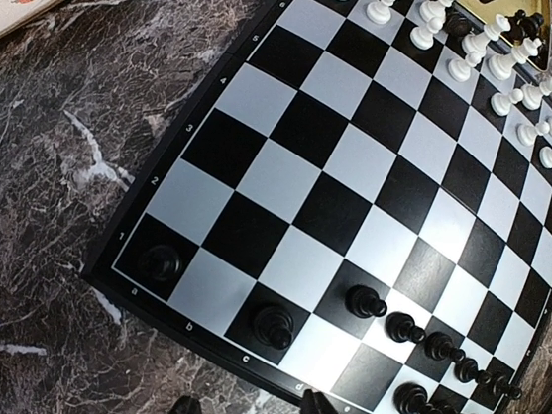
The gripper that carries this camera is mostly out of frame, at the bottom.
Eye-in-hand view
fingertip-to-board located at <328, 163> distance: 120 millimetres.
